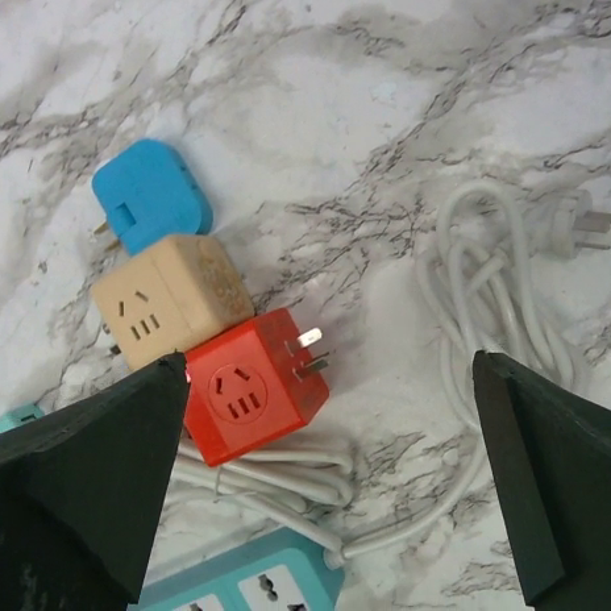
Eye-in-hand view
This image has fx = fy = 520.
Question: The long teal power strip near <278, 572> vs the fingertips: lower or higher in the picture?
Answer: In the picture, the long teal power strip near <278, 572> appears lower than the fingertips.

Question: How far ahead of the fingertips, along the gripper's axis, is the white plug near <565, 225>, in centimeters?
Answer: I'd say 12.6 cm.

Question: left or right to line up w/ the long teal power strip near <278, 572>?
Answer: Left.

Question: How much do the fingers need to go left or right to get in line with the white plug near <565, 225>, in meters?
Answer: Estimate: 0.120 m right.

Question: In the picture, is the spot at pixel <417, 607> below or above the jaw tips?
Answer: In the picture, the spot at pixel <417, 607> is below the jaw tips.

